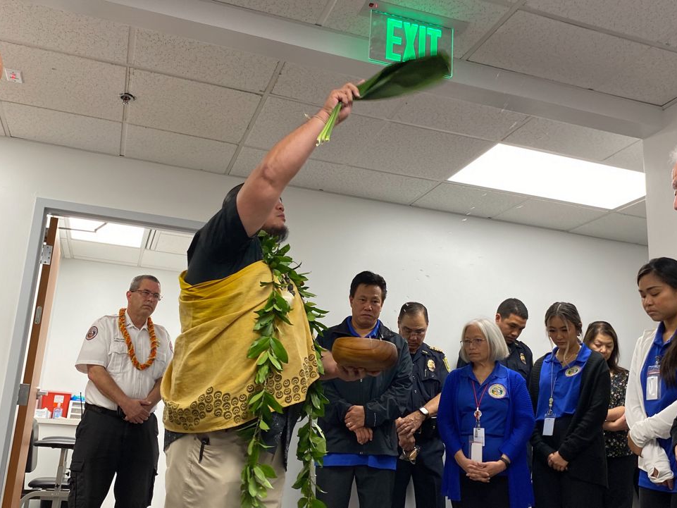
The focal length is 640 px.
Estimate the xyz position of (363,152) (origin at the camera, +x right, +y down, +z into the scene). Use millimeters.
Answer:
(173, -714, 4494)

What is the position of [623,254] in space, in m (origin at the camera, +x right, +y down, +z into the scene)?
(2.68, 0.00, 6.07)

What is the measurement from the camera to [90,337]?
4.00 metres

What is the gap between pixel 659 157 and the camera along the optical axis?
3.72 m

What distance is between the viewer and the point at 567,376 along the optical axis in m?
3.76

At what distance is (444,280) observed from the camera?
17.8 ft

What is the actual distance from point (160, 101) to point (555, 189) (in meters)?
3.02

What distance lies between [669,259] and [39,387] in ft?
24.0

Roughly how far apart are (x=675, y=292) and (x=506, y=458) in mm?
1281

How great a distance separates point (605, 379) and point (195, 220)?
299 centimetres

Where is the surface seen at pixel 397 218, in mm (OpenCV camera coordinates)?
(501, -305, 5424)

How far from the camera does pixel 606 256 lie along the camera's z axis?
6011 mm

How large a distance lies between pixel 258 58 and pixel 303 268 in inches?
76.7

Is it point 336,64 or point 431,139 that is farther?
point 431,139

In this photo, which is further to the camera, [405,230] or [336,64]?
[405,230]

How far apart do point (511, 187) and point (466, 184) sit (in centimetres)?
35

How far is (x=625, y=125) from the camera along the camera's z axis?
3.72 meters

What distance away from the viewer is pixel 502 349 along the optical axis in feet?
12.5

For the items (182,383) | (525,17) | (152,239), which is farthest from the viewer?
(152,239)

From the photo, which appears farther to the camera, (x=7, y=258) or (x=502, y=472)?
(x=7, y=258)

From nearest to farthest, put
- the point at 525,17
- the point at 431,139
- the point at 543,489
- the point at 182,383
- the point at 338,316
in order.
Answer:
the point at 182,383 → the point at 525,17 → the point at 543,489 → the point at 431,139 → the point at 338,316

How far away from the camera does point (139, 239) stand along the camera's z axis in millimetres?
7198

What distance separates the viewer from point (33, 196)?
4465 millimetres
